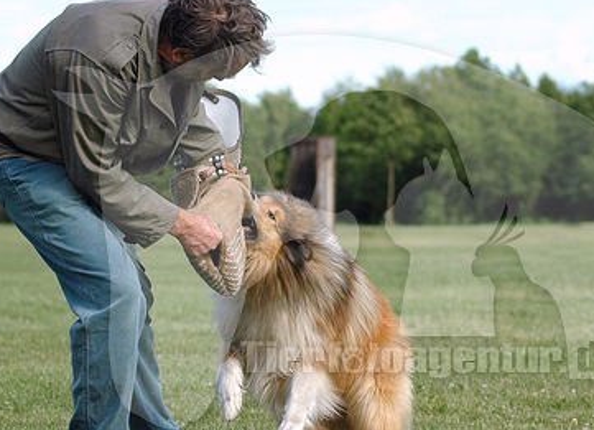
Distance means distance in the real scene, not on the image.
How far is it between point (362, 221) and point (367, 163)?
398 mm

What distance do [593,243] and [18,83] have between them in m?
5.44

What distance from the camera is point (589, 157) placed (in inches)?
262

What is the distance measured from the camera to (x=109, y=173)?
4656 millimetres

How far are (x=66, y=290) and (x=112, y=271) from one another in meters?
0.32

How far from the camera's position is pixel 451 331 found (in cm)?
1176

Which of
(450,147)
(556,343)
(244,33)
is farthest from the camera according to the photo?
(556,343)

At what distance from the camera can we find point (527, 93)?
655 centimetres

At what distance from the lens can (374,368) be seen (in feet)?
18.5

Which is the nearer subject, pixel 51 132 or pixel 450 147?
pixel 51 132

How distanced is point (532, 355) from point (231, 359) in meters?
5.46

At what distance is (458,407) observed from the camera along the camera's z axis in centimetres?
734

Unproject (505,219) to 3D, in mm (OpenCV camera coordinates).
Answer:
(1478, 33, 6896)

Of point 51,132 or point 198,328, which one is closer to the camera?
point 51,132

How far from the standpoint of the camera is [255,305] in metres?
5.48

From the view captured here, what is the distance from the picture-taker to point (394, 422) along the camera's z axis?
18.5ft

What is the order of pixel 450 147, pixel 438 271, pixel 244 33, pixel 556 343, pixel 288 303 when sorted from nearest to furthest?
pixel 244 33 < pixel 288 303 < pixel 450 147 < pixel 556 343 < pixel 438 271

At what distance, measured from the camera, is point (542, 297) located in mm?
14636

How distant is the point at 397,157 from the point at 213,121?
1.70 m

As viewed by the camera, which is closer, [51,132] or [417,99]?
[51,132]

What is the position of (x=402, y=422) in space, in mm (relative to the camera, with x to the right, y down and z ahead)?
(619, 1222, 5733)

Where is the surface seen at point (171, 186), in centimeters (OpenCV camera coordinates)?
(-64, -14, 516)

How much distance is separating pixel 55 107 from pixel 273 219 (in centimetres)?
133
